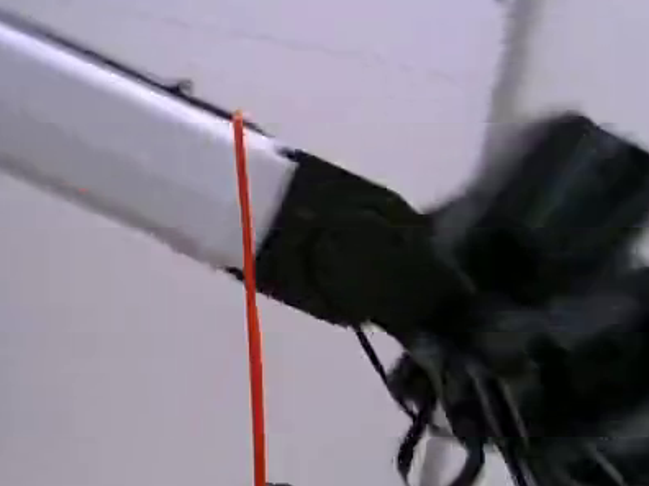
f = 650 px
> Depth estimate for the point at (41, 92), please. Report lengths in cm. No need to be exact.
24 cm
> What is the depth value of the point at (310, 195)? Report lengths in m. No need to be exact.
0.25 m
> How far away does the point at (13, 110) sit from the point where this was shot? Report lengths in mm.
237 mm
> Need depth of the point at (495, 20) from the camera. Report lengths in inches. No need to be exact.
35 in
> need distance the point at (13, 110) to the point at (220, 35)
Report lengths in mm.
593 mm
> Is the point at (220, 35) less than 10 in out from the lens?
no
